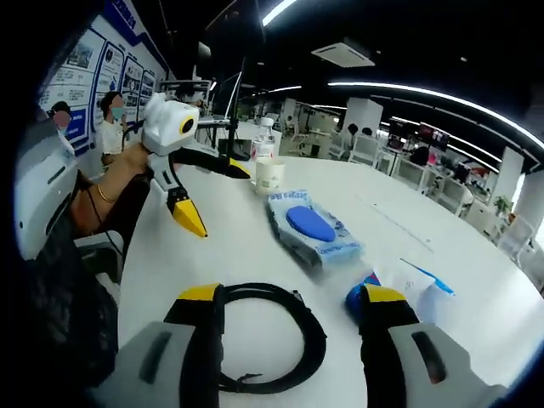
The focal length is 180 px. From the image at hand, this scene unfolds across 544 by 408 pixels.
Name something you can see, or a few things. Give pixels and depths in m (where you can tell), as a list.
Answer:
- dark monitor stand [235, 102]
- cable [309, 327]
- seated person [110, 127]
- tissue pack [424, 293]: 0.130 m

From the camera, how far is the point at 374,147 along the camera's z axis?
9.098ft

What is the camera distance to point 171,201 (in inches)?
6.40

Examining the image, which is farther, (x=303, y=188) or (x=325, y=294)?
(x=303, y=188)

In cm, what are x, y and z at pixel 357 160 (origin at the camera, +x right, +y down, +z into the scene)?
(126.9, -84.7, 302.7)

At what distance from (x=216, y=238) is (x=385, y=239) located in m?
0.328

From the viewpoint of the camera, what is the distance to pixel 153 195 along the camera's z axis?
1.082ft

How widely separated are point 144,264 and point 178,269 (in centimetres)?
5.6

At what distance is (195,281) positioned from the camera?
182 millimetres

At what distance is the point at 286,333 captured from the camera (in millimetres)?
148

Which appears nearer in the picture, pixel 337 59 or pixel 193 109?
pixel 193 109

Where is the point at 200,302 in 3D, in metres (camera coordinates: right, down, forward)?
(-0.048, 0.052, 0.079)

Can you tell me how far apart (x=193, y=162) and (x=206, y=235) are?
111 mm

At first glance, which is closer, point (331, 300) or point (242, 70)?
point (331, 300)

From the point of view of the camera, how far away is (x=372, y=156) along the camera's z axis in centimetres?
283.8

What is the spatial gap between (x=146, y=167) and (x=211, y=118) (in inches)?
27.11

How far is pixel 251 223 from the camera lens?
0.316 metres

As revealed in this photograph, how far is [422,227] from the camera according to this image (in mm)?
420
